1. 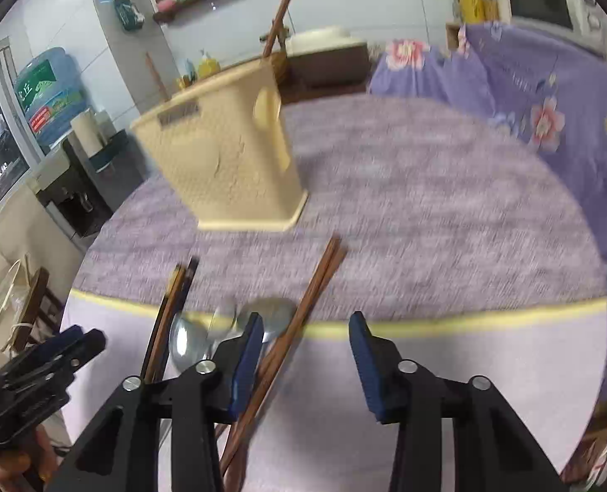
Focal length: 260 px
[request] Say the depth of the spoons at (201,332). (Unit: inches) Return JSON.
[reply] {"answer_in": 7.4}
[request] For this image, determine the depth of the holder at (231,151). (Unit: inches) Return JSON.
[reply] {"answer_in": 7.7}
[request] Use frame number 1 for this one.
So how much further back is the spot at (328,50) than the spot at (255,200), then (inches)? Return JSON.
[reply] {"answer_in": 11.4}
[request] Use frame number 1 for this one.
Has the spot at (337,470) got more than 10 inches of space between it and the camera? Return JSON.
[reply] {"answer": false}
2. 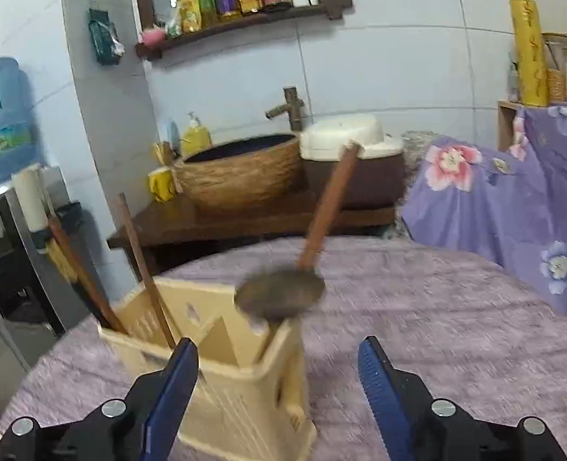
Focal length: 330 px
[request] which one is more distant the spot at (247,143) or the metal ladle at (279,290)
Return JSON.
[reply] {"answer": "spot at (247,143)"}
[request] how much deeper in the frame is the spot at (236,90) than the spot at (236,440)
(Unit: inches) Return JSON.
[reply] {"answer_in": 34.8}
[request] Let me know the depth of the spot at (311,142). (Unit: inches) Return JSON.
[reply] {"answer_in": 27.2}
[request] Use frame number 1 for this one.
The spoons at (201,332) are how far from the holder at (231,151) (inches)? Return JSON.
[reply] {"answer_in": 5.9}
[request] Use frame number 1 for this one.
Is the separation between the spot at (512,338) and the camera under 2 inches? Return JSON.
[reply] {"answer": false}
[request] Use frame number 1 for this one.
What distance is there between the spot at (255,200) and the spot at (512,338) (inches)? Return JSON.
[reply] {"answer_in": 9.7}
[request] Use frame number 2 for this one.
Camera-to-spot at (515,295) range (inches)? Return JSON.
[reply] {"answer_in": 14.2}
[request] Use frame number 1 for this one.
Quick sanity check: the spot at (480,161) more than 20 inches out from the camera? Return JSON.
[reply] {"answer": false}
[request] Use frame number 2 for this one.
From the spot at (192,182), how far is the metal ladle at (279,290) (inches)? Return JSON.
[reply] {"answer_in": 27.6}
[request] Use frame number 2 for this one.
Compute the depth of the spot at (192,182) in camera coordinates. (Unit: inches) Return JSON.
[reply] {"answer_in": 32.4}
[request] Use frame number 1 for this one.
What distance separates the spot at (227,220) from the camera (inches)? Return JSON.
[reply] {"answer_in": 10.8}
